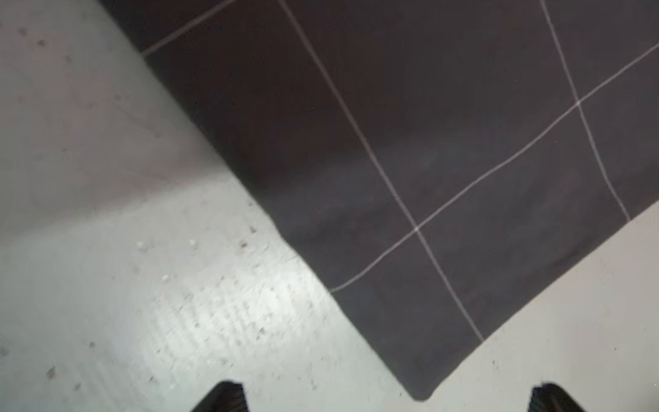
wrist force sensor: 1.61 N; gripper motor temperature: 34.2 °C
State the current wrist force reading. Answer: 1.61 N
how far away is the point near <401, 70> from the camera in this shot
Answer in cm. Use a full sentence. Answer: The picture puts the point near <401, 70> at a depth of 15.0 centimetres.
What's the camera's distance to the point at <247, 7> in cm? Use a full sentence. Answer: The point at <247, 7> lies at roughly 13.6 centimetres from the camera.
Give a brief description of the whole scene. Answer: A dark grey cloth with thin pale crossing lines lies on a light grey, speckled surface, with one of its corners pointing towards the bottom of the view. Light reflects off the surface at the lower left, and a shadow falls across the upper part. Two dark gripper tips show at the bottom edge.
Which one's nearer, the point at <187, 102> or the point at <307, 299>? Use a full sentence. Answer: In the comparison between the point at <187, 102> and the point at <307, 299>, the closer to the camera is the point at <187, 102>.
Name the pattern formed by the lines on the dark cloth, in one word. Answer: Grid
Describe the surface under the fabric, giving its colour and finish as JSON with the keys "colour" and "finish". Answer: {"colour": "light grey", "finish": "slightly shiny with small specks"}
